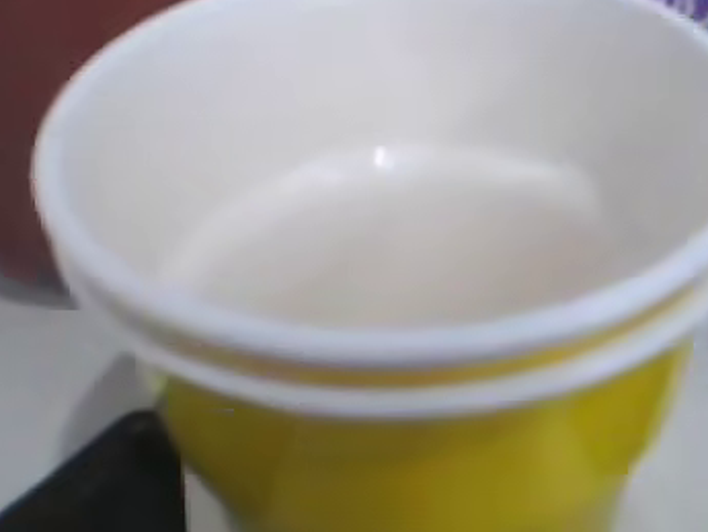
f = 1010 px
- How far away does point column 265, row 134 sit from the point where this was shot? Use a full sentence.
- Seen from the camera, point column 265, row 134 lies at a depth of 4.9 inches.
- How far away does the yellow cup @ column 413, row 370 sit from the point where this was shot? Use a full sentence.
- Seen from the camera, the yellow cup @ column 413, row 370 lies at a depth of 3.2 inches.
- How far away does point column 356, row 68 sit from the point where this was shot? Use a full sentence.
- Seen from the camera, point column 356, row 68 lies at a depth of 5.0 inches.
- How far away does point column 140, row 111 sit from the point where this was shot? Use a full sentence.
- Seen from the camera, point column 140, row 111 lies at a depth of 4.4 inches.
